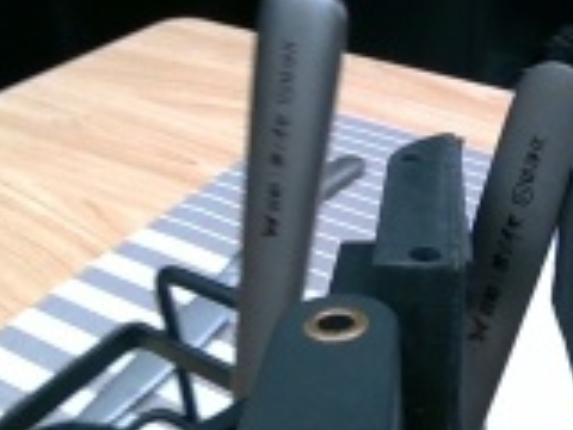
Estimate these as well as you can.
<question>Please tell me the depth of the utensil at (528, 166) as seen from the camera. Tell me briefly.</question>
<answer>9.0 cm from the camera.</answer>
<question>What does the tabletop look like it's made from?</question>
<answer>Light-coloured wood</answer>
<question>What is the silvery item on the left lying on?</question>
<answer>A mat on a table</answer>
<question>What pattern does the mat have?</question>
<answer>It has grey and white stripes.</answer>
